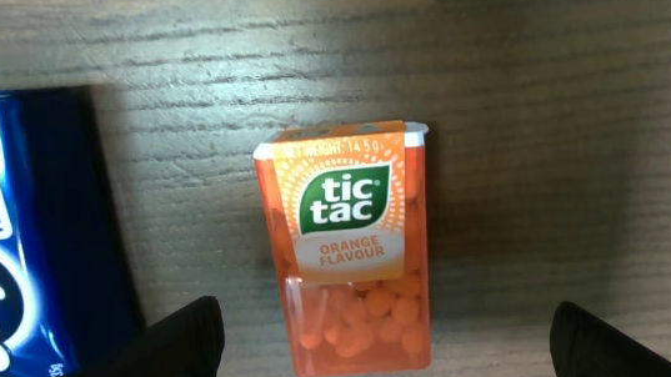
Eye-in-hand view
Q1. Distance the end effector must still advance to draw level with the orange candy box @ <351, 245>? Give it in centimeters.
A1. around 0.7 cm

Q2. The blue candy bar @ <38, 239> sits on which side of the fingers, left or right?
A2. left

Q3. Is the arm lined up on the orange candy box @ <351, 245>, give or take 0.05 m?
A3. yes

